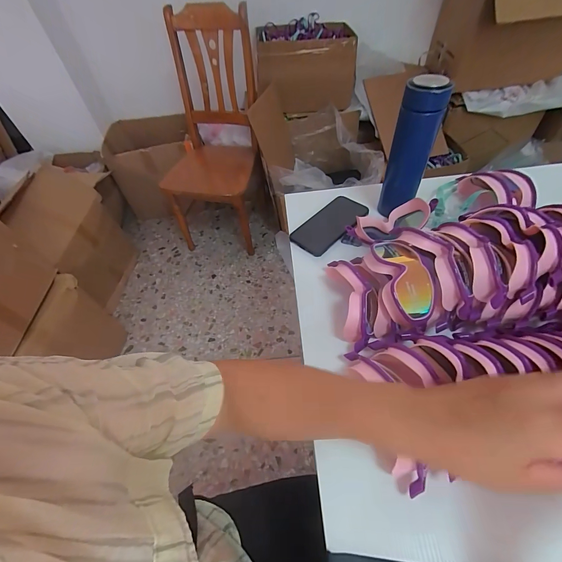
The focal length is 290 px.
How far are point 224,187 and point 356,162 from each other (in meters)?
0.733

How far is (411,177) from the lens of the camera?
504 millimetres

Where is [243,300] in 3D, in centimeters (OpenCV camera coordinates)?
(-17.9, 9.4, 136.8)

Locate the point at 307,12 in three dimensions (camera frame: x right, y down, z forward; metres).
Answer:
(0.106, -1.062, 1.147)

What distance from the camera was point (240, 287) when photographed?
142.1cm

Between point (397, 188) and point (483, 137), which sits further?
point (483, 137)

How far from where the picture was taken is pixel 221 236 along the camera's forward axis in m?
1.643

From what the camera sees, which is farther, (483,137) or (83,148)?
(83,148)

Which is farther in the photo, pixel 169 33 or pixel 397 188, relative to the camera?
pixel 169 33

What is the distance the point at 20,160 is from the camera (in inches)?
60.03

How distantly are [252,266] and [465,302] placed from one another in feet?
3.882

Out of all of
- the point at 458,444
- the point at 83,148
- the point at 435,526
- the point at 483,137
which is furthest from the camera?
the point at 83,148

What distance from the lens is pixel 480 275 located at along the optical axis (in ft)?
1.178

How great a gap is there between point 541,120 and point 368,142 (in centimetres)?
75.2

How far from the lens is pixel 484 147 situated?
143.6 cm

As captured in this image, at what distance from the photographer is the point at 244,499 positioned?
1.682ft

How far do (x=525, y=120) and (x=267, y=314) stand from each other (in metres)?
1.448

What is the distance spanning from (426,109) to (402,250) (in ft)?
0.659

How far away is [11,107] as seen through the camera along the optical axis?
1.555 metres

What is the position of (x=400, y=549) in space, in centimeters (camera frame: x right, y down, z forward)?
(11.6, 26.0, 28.2)

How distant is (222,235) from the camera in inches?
64.71

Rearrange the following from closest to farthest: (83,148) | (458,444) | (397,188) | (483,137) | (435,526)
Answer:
1. (458,444)
2. (435,526)
3. (397,188)
4. (483,137)
5. (83,148)

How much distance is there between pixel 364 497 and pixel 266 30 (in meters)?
1.673
